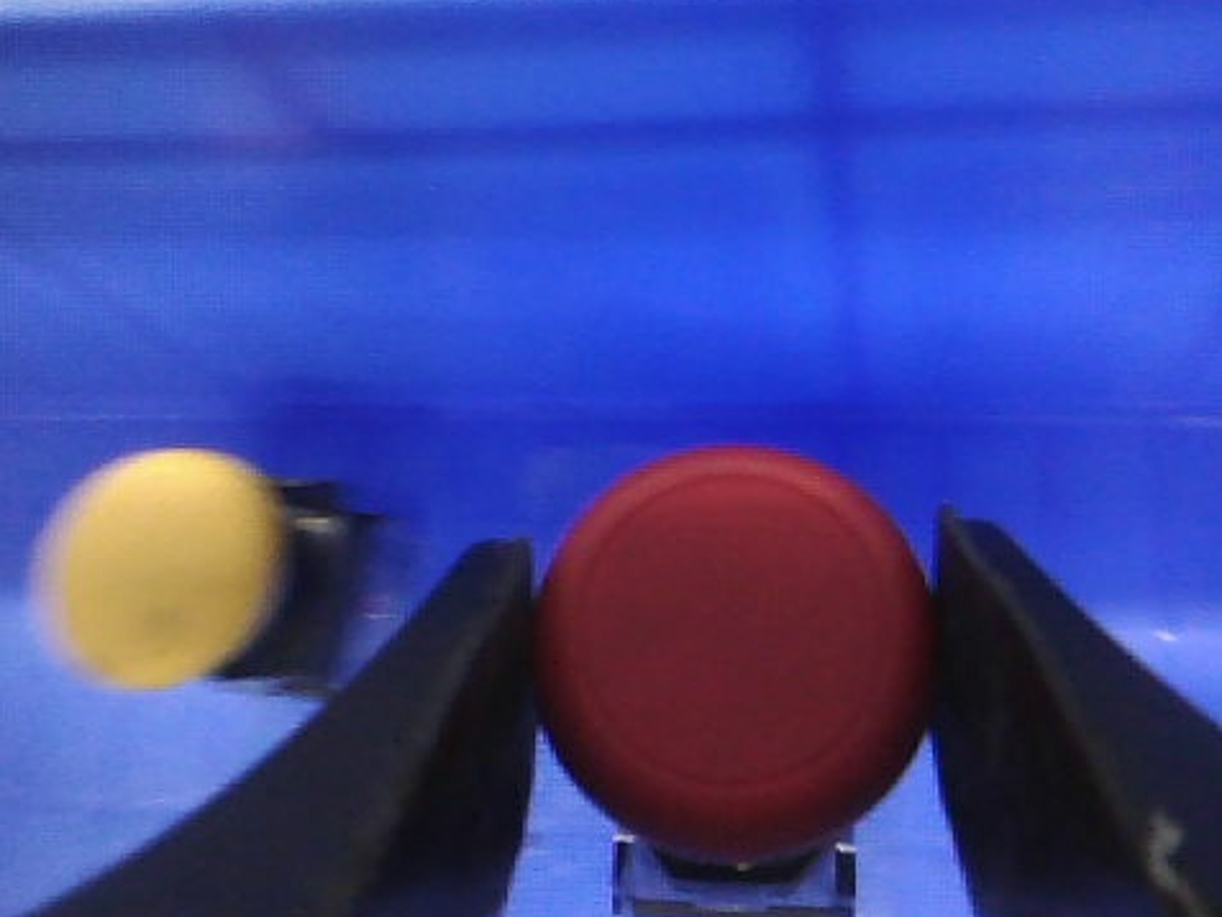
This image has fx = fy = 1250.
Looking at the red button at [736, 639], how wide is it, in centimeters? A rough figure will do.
Around 3 cm

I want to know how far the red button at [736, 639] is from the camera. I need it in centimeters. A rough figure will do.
Around 10 cm

